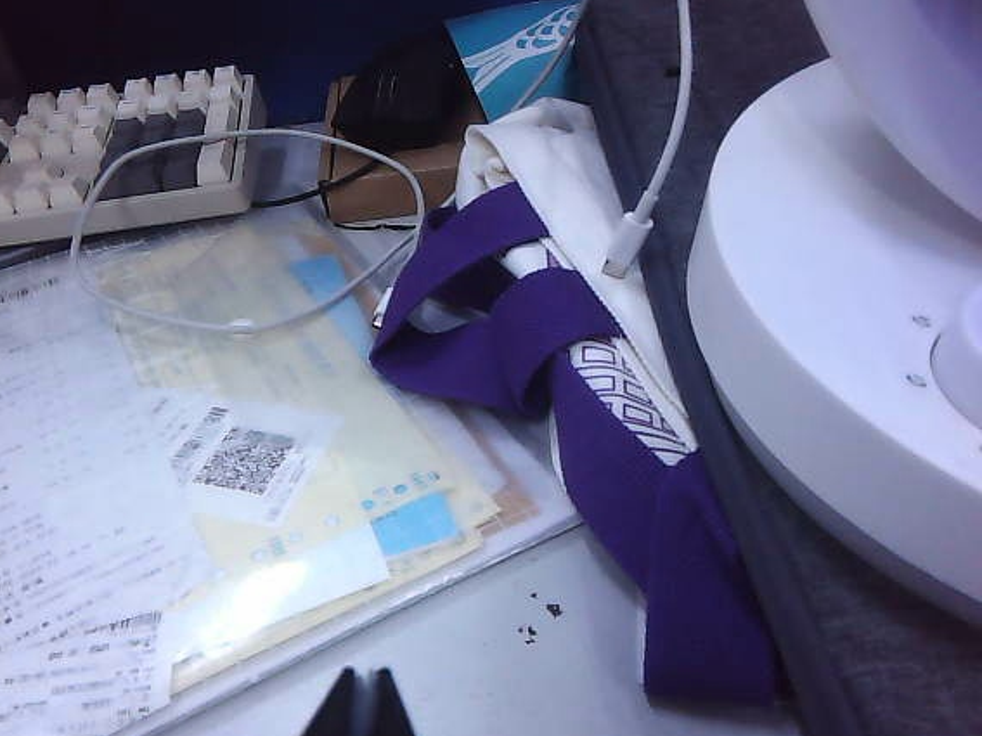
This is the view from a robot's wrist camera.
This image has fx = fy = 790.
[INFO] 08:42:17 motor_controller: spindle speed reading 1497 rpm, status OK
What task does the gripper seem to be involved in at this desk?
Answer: It seems to be reaching toward a cluttered desk, perhaps to pick up or tidy something, though the exact task isn't clear.
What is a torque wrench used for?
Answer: It is used to tighten a bolt or nut to a specific torque.
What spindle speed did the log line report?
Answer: 1497 rpm
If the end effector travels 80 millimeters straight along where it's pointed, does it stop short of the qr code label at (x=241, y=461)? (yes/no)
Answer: yes
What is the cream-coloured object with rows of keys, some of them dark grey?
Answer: A keyboard
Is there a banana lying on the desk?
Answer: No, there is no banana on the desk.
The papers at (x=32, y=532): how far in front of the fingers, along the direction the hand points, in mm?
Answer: roughly 140 millimeters
